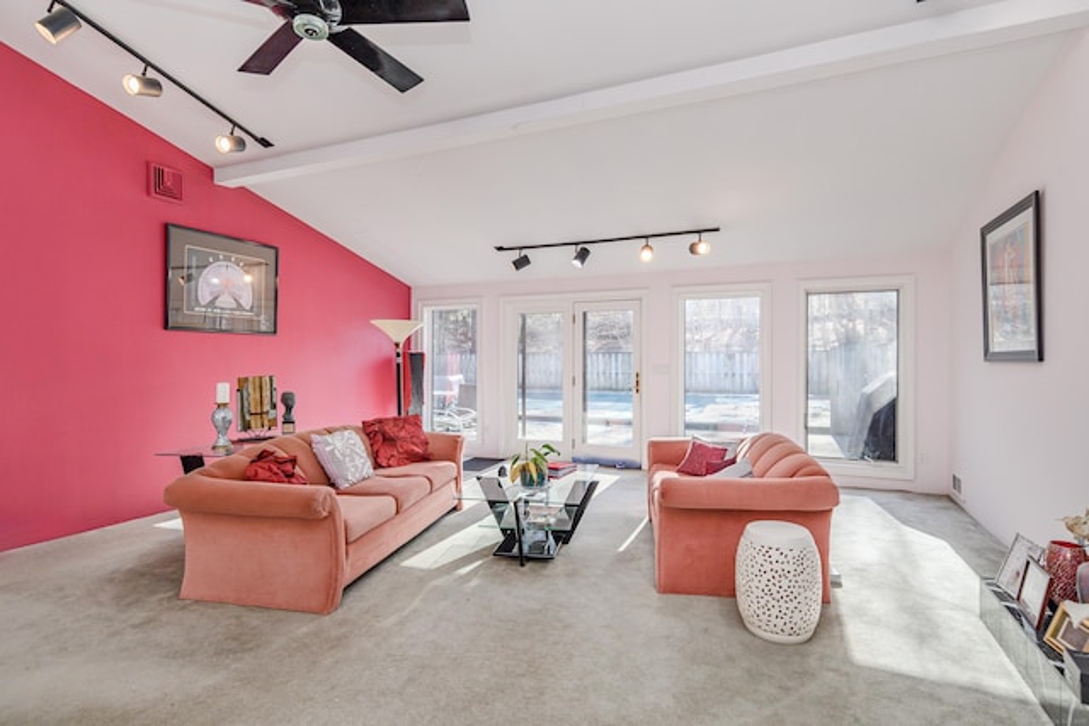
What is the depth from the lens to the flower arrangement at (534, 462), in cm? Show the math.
Opposite edges: (514, 456), (559, 456)
Physical size parallel to the image plane ≈ 28.9 cm
Size in the image = 559 - 514 = 45 px
Focal length ≈ 520 px
Depth = focal length * physical size / size in the image = 520 * 28.9 / 45 = 334.0 cm
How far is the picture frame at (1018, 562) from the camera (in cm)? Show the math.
Opposite edges: (1032, 541), (1002, 590)
Physical size parallel to the image plane ≈ 25.4 cm
Size in the image = sqrt((1032 - 1002)^2 + (590 - 541)^2) = 57 px
Depth = focal length * physical size / size in the image = 520 * 25.4 / 57 = 231.7 cm
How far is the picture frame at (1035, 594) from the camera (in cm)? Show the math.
Opposite edges: (1041, 565), (1027, 622)
Physical size parallel to the image plane ≈ 23.4 cm
Size in the image = sqrt((1041 - 1027)^2 + (622 - 565)^2) = 59 px
Depth = focal length * physical size / size in the image = 520 * 23.4 / 59 = 206.2 cm
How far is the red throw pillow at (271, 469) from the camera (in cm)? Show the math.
Opposite edges: (244, 473), (305, 477)
Physical size parallel to the image plane ≈ 34.4 cm
Size in the image = sqrt((305 - 244)^2 + (477 - 473)^2) = 61 px
Depth = focal length * physical size / size in the image = 520 * 34.4 / 61 = 293.2 cm
